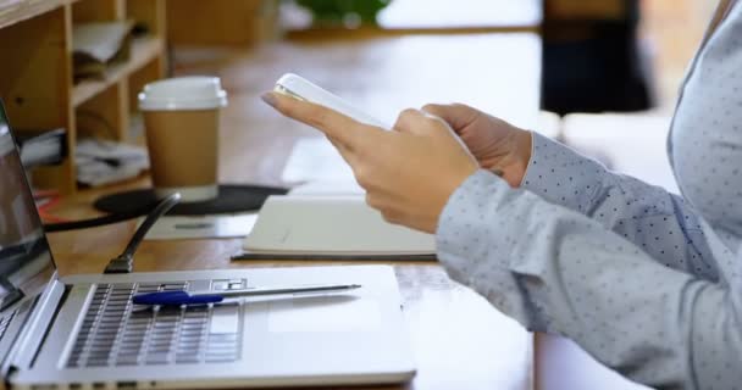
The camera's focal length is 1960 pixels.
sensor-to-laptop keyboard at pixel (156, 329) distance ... 4 feet
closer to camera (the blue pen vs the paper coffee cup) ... The blue pen
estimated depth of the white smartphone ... 4 feet
